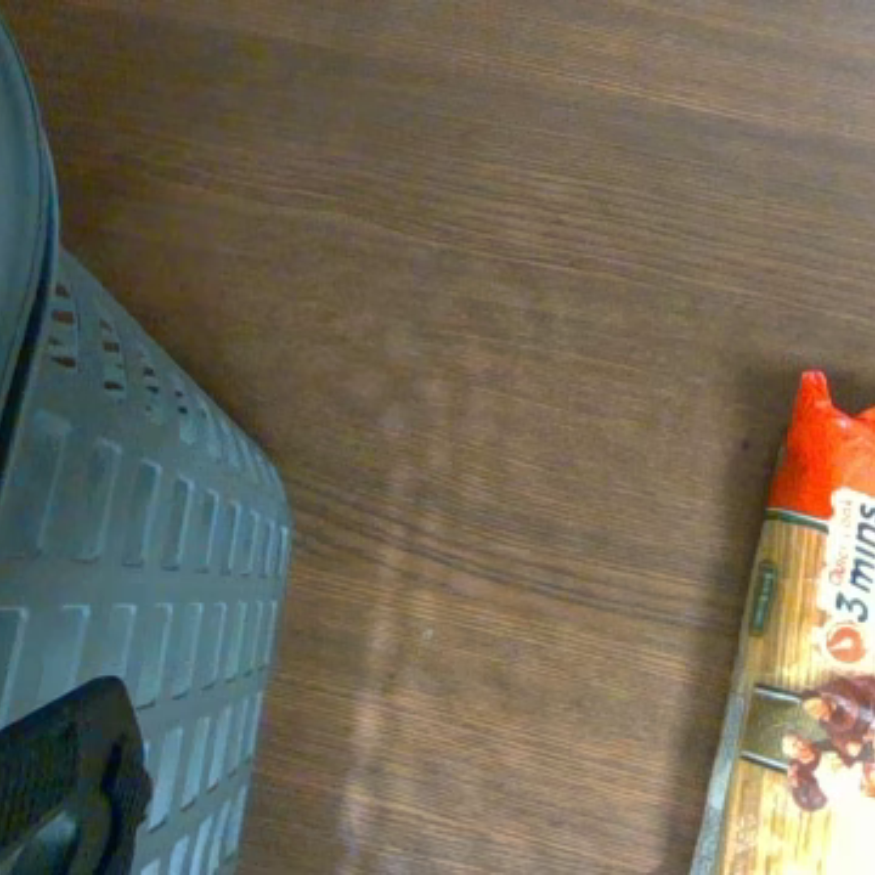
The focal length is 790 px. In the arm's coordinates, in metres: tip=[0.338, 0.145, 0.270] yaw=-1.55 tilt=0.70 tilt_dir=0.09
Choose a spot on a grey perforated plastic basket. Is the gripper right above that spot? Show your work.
Grey perforated plastic basket: at (8, 603)
Spot straight below the gripper: (563, 656)
Error right in the picture ≈ -0.099 m
Error up in the picture ≈ 0.014 m
Picture right, in the arm's axes = (cos(yaw), sin(yaw)) = (cos(-1.55), sin(-1.55)) = (0.021, -1.000)
Picture up, in the arm's axes = (-sin(yaw), cos(yaw)) = (1.000, 0.021)
Move = error right × picture right + error up × picture up = -0.099 × (0.021, -1.000) + 0.014 × (1.000, 0.021) = (0.012, 0.099) m
Goal = tip + move = (0.338, 0.145) + (0.012, 0.099) = (0.350, 0.244) m
Distance to move = √(0.012² + 0.099²) = 0.100 m
Lined up (within 0.02 m)? 0.100 ≥ 0.02, so no
